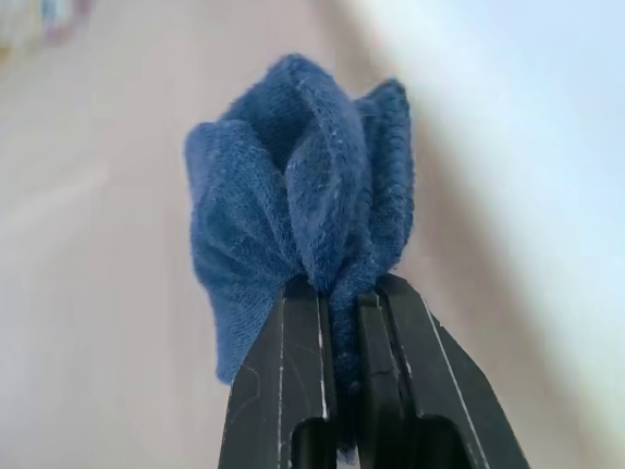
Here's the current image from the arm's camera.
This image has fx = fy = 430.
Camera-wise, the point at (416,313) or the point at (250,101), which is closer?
the point at (416,313)
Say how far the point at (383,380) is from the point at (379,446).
0.9 cm
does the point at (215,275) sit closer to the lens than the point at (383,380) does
no
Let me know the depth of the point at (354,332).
7.4 cm
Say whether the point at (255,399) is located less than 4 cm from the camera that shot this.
no
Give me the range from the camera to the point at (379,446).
6.2 cm
